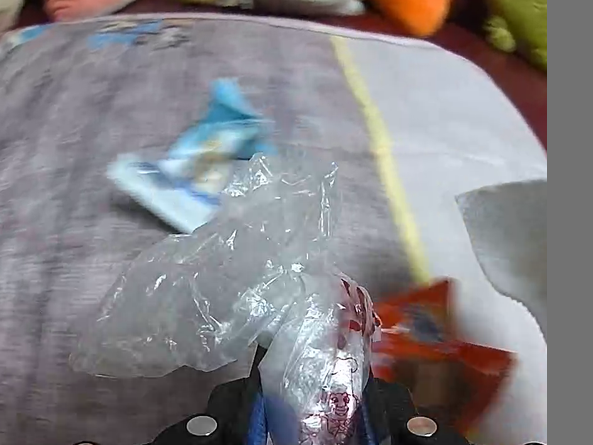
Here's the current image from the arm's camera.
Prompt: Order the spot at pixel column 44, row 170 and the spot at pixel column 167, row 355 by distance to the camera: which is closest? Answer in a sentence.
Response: It looks like the spot at pixel column 167, row 355 is nearer.

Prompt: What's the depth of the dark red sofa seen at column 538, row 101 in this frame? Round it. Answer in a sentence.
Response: The camera is 66 centimetres from the dark red sofa seen at column 538, row 101.

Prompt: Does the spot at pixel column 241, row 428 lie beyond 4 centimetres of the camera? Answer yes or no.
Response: Yes

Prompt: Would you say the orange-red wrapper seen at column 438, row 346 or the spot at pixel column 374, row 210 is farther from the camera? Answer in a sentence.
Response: The spot at pixel column 374, row 210 is farther.

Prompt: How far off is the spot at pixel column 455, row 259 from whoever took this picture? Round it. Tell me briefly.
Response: About 26 centimetres from the camera.

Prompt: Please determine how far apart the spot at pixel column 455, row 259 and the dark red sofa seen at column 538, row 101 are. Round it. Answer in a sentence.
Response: The distance is about 65 centimetres.

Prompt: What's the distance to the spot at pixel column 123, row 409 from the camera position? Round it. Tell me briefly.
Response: Roughly 17 centimetres.

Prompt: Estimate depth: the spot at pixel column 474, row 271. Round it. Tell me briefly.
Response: Roughly 26 centimetres.

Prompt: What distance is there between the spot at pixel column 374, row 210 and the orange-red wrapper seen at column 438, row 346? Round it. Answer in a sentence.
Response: I get 13 centimetres.

